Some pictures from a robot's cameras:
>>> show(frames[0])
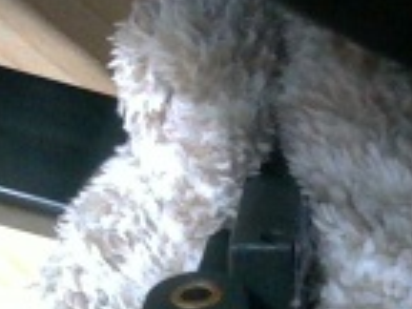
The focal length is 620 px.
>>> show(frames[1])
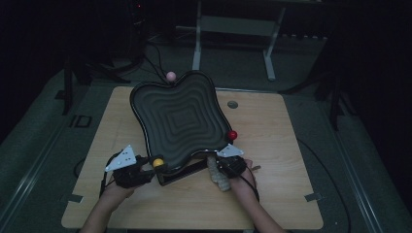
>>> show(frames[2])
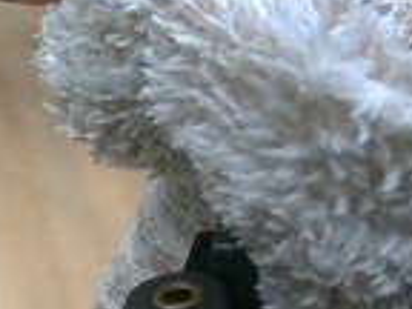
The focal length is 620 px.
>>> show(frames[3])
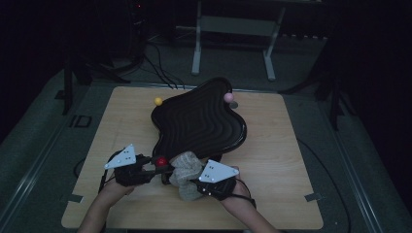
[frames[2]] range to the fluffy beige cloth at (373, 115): 0.065 m.
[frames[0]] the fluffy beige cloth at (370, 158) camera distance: 0.087 m.
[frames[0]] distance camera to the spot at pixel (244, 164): 0.096 m.
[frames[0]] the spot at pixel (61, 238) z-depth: 0.101 m.
